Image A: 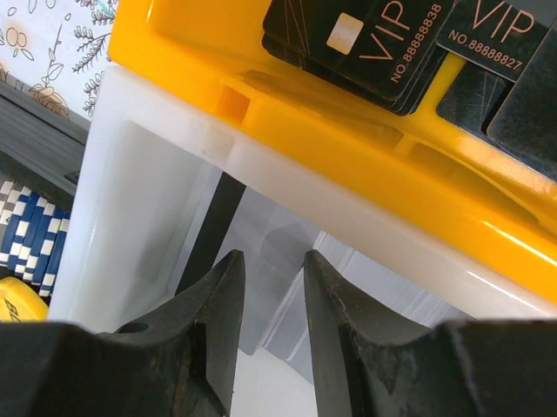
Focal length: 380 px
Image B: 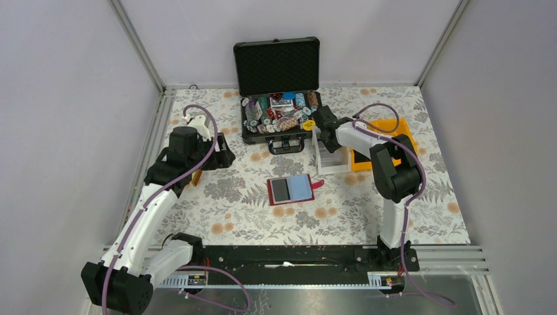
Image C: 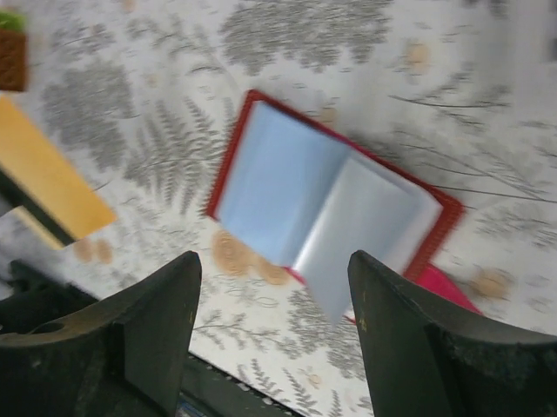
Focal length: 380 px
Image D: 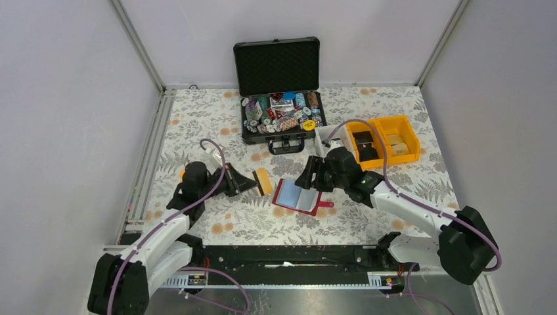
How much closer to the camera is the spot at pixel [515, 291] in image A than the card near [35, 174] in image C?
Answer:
13.2 centimeters
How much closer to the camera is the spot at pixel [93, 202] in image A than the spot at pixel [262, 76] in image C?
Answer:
15.4 centimeters
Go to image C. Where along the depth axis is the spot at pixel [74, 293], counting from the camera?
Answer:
approximately 44.7 centimeters
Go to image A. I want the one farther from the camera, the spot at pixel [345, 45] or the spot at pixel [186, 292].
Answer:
the spot at pixel [345, 45]
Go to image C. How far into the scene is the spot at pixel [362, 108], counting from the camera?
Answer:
approximately 22.7 centimeters
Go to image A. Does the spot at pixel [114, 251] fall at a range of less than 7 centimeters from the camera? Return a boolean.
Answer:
false
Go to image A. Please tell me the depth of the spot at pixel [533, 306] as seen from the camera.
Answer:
approximately 7.5 centimeters
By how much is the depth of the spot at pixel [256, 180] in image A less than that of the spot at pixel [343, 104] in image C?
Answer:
14.7 centimeters
